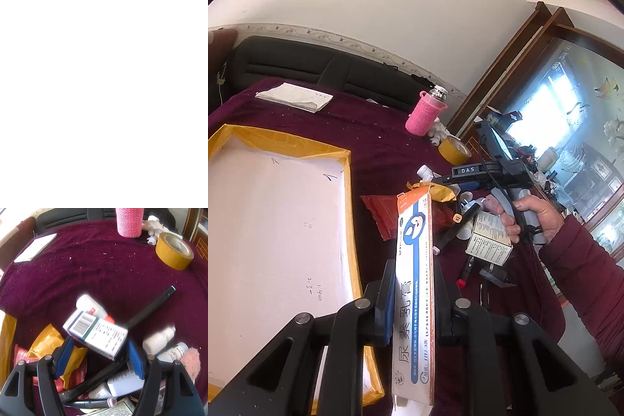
Need to know how much deeper the yellow-rimmed white tray at (348, 205) is than the long white-and-orange carton at (414, 288). I need it in cm. No need to be exact.
Along the depth axis, the yellow-rimmed white tray at (348, 205) lies beyond the long white-and-orange carton at (414, 288) by 11 cm.
what depth is point (306, 112) at
I need it in cm. No need to be exact.
Point (306, 112) appears at a camera distance of 37 cm.
Is it point (315, 338) or point (528, 95) that's farther from the camera?
Of point (315, 338) and point (528, 95), the more remote from the camera is point (528, 95).
Is point (364, 88) or is point (355, 315) the farther one from the camera?
Between point (364, 88) and point (355, 315), the more distant from the lens is point (364, 88).
